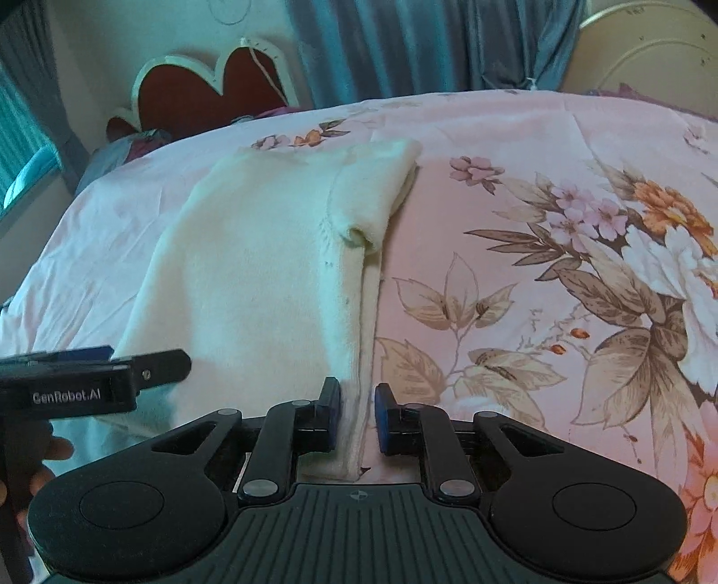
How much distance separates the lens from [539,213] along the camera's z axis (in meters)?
0.209

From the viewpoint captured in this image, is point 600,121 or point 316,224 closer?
point 316,224

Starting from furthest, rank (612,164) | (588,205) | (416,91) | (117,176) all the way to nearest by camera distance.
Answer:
1. (416,91)
2. (117,176)
3. (612,164)
4. (588,205)

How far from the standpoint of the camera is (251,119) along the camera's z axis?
1.411 meters

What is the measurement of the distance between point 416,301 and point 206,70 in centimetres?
183.8

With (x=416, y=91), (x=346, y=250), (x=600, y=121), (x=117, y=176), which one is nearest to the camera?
(x=346, y=250)

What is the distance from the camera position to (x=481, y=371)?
0.487 feet

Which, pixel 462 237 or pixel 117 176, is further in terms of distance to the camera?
pixel 117 176

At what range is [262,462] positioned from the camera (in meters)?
0.066

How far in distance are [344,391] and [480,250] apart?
126 millimetres

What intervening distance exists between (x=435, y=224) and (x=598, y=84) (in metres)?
1.630

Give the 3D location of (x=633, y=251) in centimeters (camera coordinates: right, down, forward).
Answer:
(18.6, -4.0, 16.7)

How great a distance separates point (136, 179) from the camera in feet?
1.427

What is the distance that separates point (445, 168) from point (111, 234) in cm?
42.3

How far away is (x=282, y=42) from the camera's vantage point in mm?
1167

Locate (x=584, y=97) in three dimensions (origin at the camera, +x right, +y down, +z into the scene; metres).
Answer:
(0.339, -0.319, 0.338)

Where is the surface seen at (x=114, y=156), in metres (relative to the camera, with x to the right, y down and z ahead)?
(-1.323, -0.836, 1.312)

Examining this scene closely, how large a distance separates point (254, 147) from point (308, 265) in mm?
295

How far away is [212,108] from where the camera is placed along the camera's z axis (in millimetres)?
1433

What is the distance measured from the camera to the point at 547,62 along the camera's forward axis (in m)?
0.970

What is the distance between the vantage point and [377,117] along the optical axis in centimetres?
36.4

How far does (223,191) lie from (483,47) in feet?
4.648

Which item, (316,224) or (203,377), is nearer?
(203,377)
